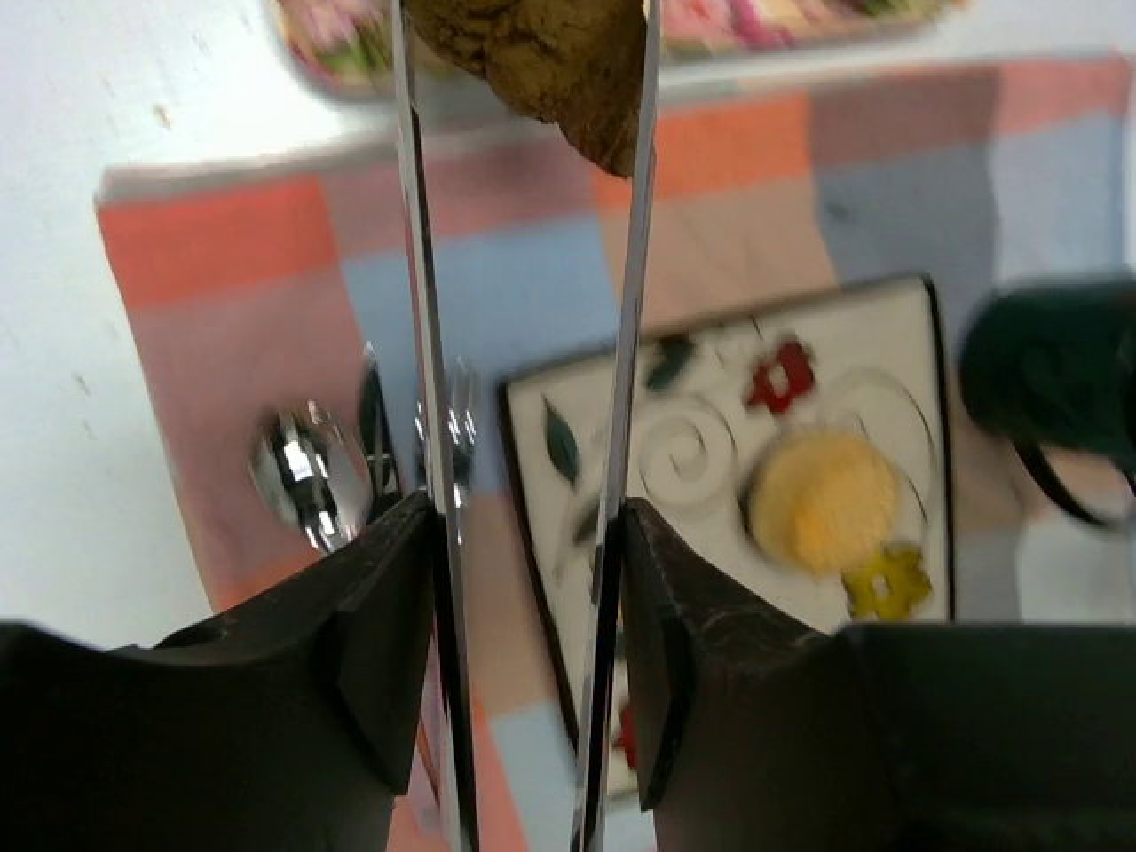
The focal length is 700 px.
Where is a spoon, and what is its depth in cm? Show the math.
Pixel: (309, 471)
Edge pixels: (276, 512), (351, 436)
Span in pixels = √((351 − 276)² + (512 − 436)²) = 107 px
True span ≈ 4.1 cm
Depth = focal length × true span / span in pixels = 700 × 4.1 / 107 = 26.8 cm
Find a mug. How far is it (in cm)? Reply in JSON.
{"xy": [1048, 364], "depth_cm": 30.8}
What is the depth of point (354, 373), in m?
0.27
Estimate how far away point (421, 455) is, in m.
0.28
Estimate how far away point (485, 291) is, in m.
0.28
